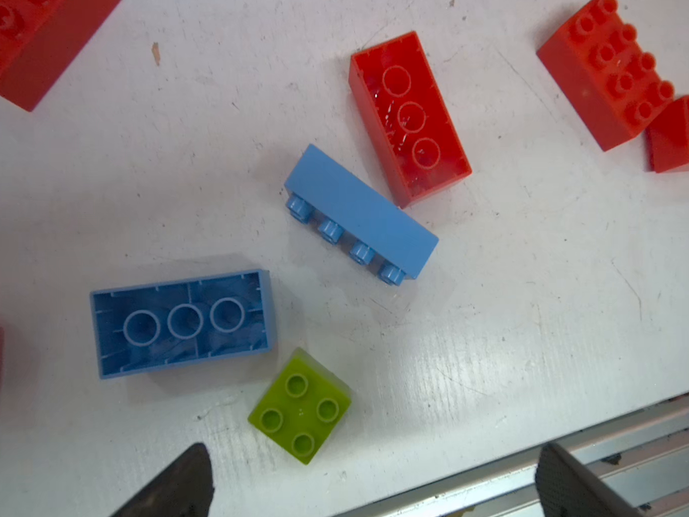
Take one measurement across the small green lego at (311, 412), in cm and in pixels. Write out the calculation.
True size ≈ 3.1 cm
Edges: (272, 384), (333, 428)
Size in the image = sqrt((333 - 272)^2 + (428 - 384)^2) = 75 px
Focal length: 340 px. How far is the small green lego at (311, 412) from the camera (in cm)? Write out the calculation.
Depth = focal length * true size / size in the image = 340 * 3.1 / 75 = 14.1 cm
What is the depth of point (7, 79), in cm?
13.3
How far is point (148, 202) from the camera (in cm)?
15.3
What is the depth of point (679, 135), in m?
0.17
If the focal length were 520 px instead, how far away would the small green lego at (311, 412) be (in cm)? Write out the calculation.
Depth = focal length * true size / size in the image = 520 * 3.1 / 75 = 21.5 cm
